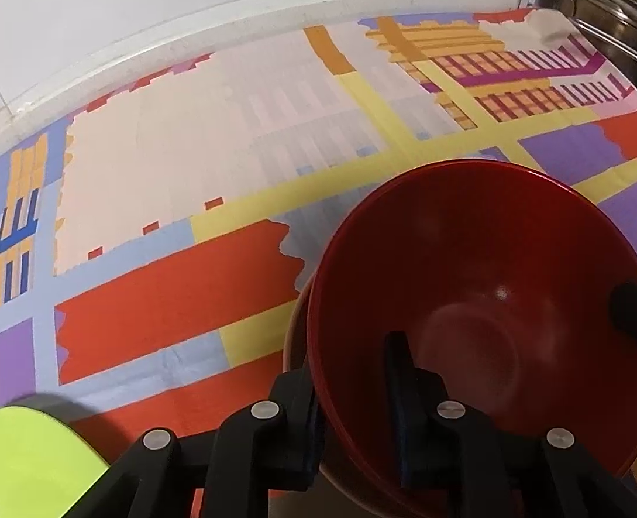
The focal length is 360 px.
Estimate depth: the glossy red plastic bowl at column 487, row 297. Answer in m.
0.139 m.

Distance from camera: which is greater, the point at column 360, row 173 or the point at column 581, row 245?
The point at column 360, row 173.

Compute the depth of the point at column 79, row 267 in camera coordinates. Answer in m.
0.220 m.

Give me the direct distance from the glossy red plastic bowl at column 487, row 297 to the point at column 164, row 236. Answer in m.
0.199 m.

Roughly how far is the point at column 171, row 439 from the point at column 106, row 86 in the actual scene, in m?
0.377 m.

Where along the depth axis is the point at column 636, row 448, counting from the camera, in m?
0.065 m.

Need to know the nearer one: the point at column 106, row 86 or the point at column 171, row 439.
The point at column 171, row 439.

